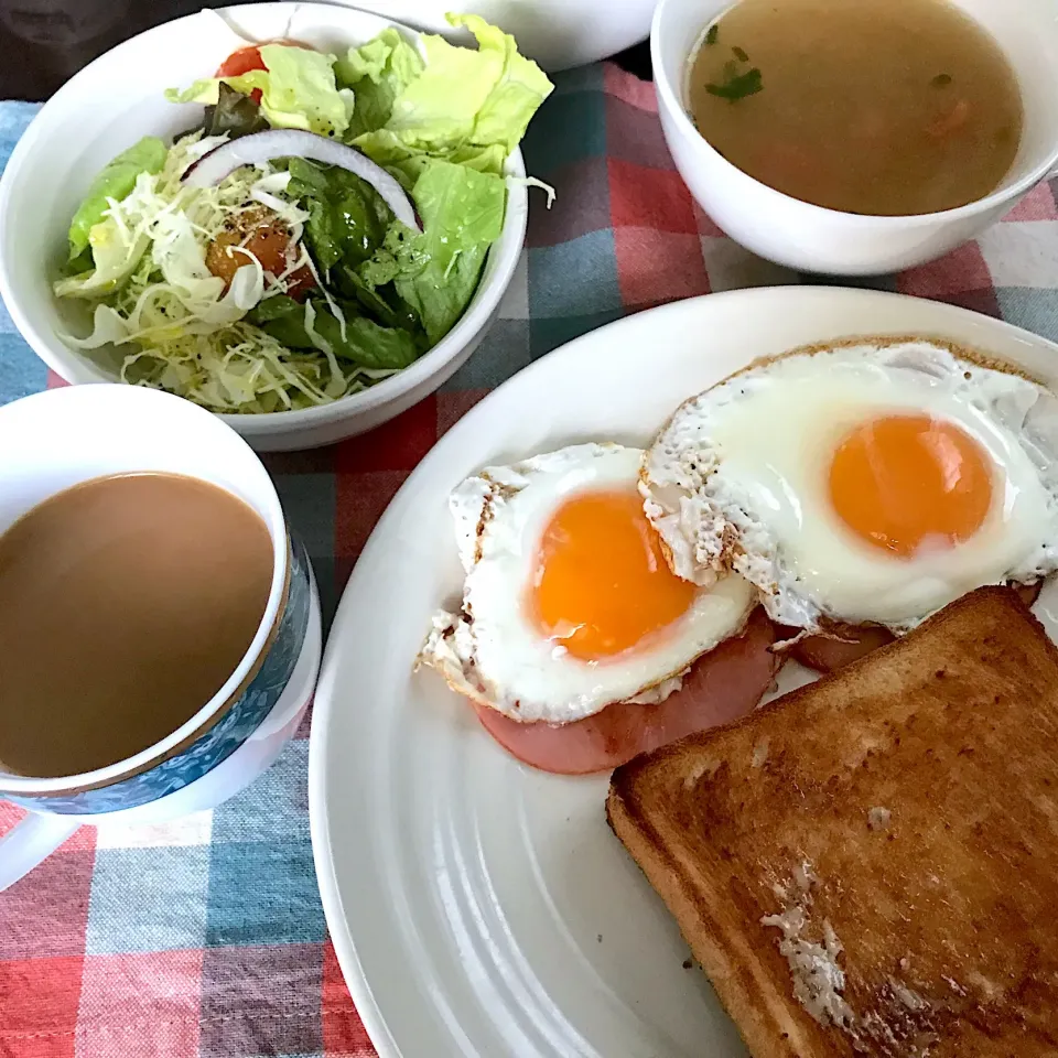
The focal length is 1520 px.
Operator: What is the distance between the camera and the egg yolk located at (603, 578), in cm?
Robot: Somewhere near 37.4 cm.
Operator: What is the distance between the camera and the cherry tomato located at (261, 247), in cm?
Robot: Somewhere near 40.0 cm.
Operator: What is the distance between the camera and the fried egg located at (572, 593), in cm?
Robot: Somewhere near 37.2 cm.
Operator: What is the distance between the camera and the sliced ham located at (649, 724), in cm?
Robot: Somewhere near 36.8 cm.
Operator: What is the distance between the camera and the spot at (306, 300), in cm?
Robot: Somewhere near 40.2 cm.
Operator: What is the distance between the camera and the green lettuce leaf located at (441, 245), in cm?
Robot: Somewhere near 39.4 cm.
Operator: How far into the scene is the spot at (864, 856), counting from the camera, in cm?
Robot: I'd estimate 34.1 cm.
